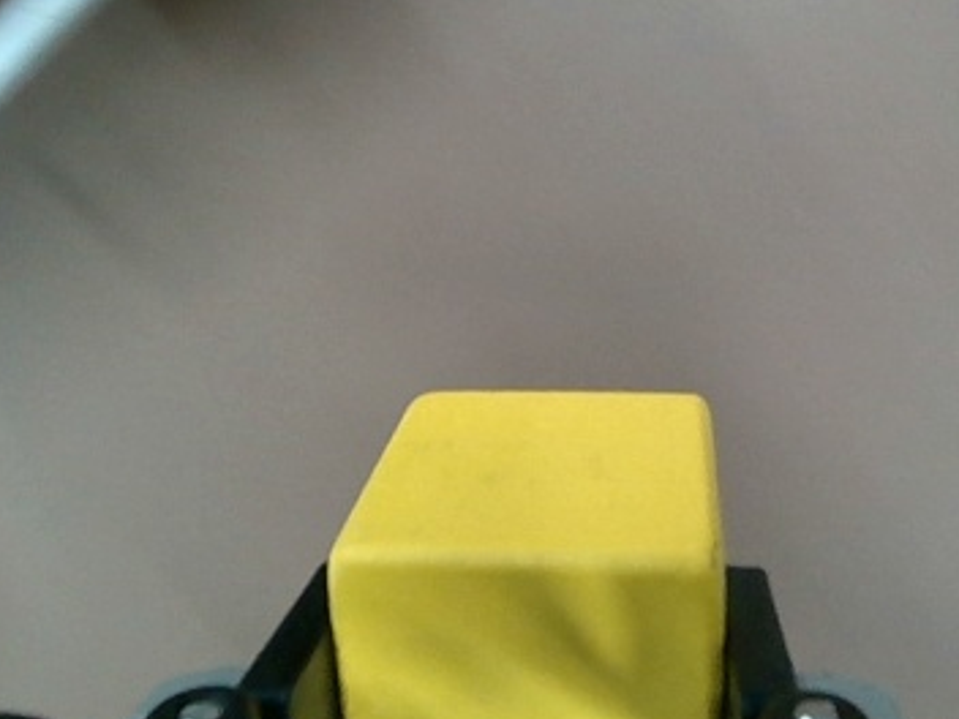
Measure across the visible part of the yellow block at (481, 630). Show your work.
Physical size ≈ 5.0 cm
Endpoints: (336, 630), (723, 630)
Size in the image = 723 − 336 = 387 px
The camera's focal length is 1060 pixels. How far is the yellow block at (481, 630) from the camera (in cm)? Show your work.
Depth = focal length × physical size / size in the image = 1060 × 5.0 / 387 = 13.7 cm
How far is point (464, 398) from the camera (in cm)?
17.8
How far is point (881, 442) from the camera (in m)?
0.45
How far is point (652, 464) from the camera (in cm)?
15.1
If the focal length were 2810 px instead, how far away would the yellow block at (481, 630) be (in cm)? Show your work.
Depth = focal length × physical size / size in the image = 2810 × 5.0 / 387 = 36.3 cm
